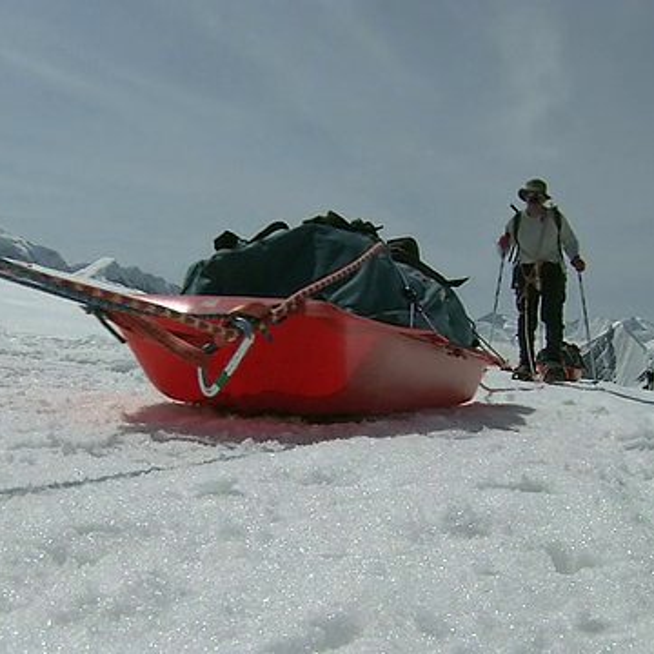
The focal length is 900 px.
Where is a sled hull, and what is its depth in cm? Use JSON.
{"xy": [311, 362], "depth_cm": 143.1}
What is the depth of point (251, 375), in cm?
145.3
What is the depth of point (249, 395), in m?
1.48
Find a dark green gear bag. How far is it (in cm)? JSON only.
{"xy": [327, 255], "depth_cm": 157.9}
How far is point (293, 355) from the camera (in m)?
1.43
